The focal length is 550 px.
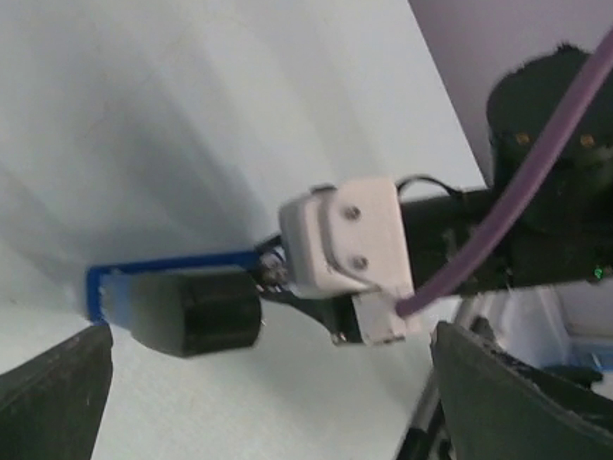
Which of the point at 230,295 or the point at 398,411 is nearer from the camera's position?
the point at 230,295

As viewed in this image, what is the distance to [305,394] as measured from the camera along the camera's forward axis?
16.66 inches

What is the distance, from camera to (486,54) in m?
0.646

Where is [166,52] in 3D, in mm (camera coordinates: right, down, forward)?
(-88, -111, 345)

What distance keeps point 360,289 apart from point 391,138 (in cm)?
34.5

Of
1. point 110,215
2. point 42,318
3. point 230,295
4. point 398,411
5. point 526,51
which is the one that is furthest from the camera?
point 526,51

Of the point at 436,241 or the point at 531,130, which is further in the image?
the point at 436,241

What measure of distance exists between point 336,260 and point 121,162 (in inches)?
6.50

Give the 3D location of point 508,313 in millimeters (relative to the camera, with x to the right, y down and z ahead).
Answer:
(253, 106, 704)

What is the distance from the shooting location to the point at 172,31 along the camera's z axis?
1.149ft

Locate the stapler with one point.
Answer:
(174,278)

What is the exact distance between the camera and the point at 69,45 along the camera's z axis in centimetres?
29.6

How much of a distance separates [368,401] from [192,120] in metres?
0.285

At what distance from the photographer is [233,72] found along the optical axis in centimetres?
38.8

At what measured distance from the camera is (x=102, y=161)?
307 mm

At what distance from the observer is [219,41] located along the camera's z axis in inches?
14.93

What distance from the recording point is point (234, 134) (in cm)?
38.5

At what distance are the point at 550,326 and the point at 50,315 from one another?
0.737m
